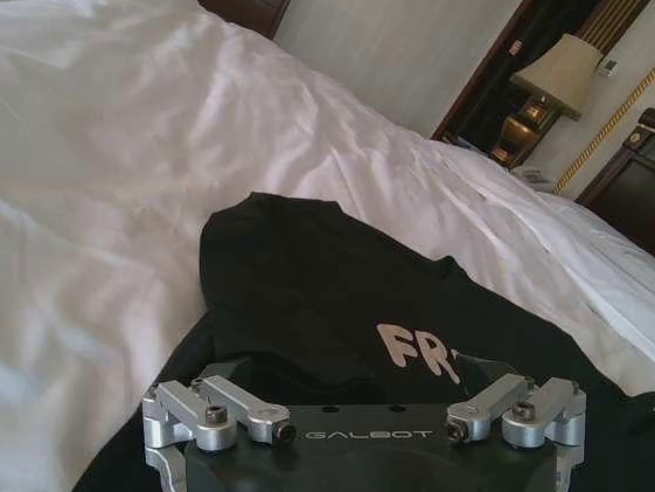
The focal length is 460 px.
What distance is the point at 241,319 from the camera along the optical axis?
268 millimetres

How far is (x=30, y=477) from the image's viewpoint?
0.169 meters

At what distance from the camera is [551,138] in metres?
2.656

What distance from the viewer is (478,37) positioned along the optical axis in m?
3.523

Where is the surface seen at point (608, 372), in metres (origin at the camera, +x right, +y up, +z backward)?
(0.380, -0.170, -0.610)

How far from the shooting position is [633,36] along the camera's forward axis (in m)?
2.404

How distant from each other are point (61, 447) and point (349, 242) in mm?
329

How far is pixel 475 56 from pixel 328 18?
1.193 metres

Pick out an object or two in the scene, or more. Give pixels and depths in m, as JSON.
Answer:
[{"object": "black cloth", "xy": [304, 288], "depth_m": 0.358}]

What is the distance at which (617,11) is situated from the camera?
254.8 centimetres

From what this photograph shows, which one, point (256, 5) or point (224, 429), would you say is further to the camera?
point (256, 5)

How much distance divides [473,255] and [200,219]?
475 mm

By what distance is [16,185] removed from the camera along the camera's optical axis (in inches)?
10.97

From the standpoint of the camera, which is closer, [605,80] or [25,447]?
[25,447]

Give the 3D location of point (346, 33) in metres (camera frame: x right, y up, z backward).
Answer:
(0.135, 1.523, -3.340)

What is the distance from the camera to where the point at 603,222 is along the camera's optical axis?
1.908 m

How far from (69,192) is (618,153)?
2.441m

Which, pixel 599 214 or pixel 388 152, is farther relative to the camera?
pixel 599 214
